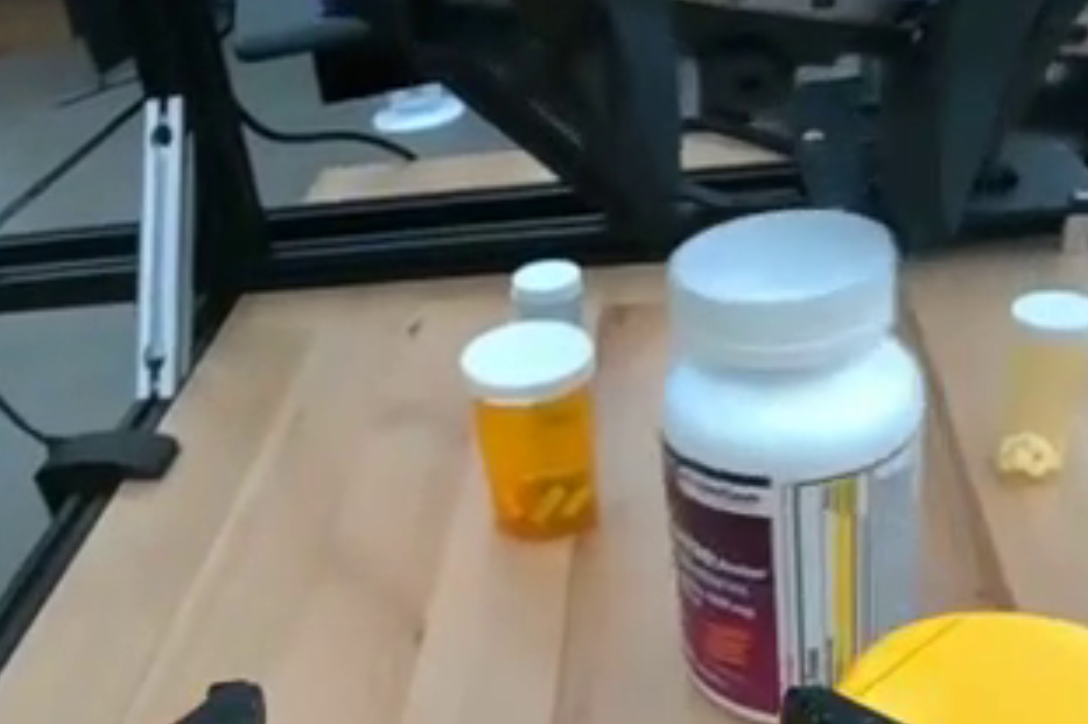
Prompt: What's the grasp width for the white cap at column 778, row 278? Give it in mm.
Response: It measures about 50 mm.

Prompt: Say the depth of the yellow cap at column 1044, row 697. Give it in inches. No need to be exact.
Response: About 6 in.

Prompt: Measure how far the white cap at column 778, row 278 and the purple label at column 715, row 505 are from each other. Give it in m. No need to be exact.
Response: About 0.06 m apart.

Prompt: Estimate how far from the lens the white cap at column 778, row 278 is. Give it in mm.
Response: Estimated at 259 mm.

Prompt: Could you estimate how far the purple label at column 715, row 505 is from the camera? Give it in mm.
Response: About 283 mm.

